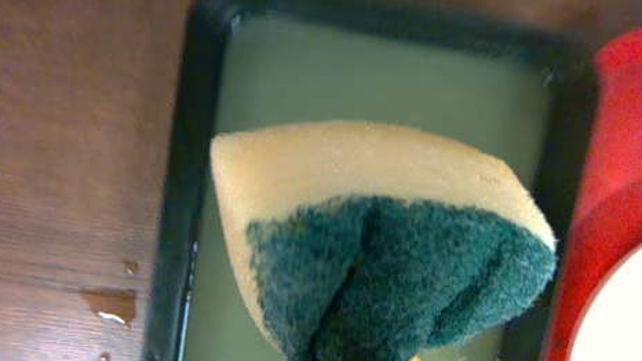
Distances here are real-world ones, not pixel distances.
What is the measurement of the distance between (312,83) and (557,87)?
0.126 metres

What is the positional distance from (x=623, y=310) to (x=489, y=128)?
0.127m

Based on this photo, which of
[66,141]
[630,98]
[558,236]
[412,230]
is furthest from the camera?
[66,141]

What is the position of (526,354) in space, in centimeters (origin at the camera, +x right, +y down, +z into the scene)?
(10.4, 8.8, 21.1)

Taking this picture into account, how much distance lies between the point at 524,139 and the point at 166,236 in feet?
0.613

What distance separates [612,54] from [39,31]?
298 mm

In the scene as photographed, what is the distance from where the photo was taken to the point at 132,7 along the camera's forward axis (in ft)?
0.813

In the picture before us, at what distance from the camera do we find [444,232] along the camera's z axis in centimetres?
6.6

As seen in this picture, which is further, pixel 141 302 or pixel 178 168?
pixel 141 302

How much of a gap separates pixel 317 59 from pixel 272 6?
0.033 m

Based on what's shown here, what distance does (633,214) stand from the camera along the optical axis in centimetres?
23.0

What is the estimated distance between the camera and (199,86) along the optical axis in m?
0.223

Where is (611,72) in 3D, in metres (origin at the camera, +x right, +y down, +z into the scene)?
(0.154, -0.058, 0.225)

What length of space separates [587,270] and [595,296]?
0.049 ft

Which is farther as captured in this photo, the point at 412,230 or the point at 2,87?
the point at 2,87

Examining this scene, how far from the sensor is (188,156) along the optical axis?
224 millimetres

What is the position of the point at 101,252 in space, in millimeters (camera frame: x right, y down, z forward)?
(-120, 40, 256)

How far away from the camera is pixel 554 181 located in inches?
8.43

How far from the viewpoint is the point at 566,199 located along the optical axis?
202 mm

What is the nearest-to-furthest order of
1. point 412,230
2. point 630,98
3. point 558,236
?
point 412,230, point 558,236, point 630,98

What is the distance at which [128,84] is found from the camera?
25.0 cm

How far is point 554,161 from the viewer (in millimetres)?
217

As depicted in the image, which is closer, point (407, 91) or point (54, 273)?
point (407, 91)
